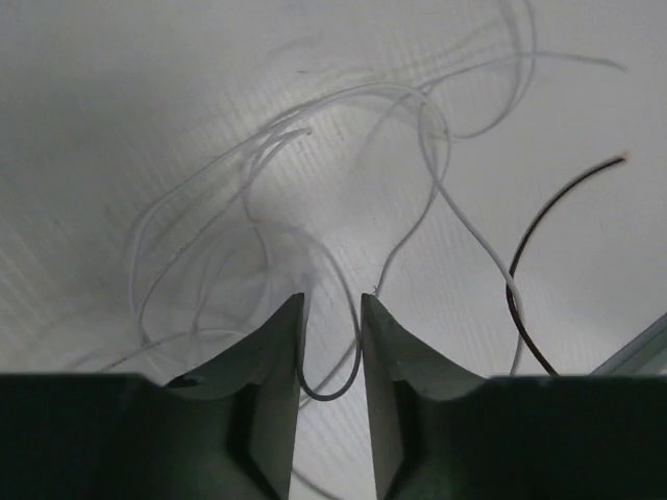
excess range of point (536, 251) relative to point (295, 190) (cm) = 6
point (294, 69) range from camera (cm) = 15
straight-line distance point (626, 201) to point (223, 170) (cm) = 23
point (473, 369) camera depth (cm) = 22
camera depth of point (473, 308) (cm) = 21
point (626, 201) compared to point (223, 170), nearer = point (223, 170)
